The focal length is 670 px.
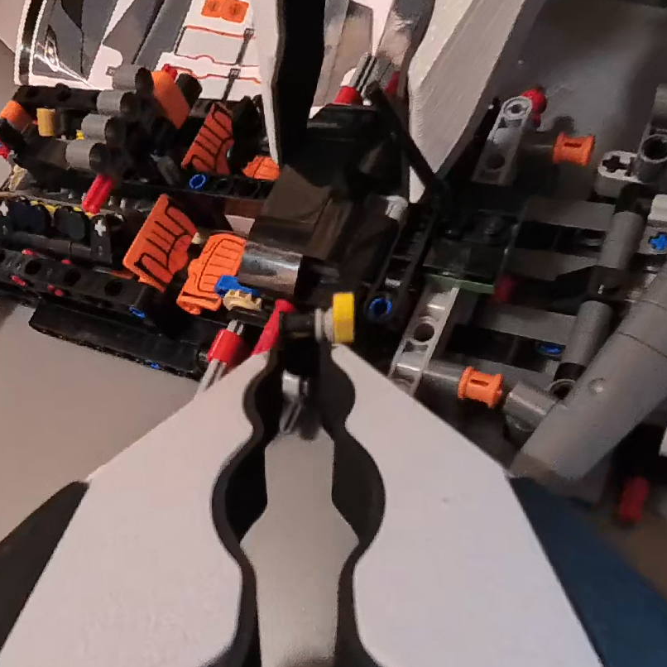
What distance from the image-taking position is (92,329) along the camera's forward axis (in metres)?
0.201

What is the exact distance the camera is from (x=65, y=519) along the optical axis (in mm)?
84

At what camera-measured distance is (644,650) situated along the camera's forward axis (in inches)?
2.69

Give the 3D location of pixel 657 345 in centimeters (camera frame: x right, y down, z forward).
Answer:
(6.0, 0.3, 12.8)

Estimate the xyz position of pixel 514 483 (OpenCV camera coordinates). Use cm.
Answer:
(2.5, 2.2, 9.3)

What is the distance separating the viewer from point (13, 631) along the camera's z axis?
6.7 cm

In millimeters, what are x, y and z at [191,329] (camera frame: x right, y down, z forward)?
(-41, 0, 190)

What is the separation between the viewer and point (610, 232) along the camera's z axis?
6.34 inches

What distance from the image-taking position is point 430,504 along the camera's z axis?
3.50 inches

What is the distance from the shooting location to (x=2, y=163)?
0.269 meters

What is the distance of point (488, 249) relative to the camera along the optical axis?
15.0 cm

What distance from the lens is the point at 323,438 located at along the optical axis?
0.574 ft
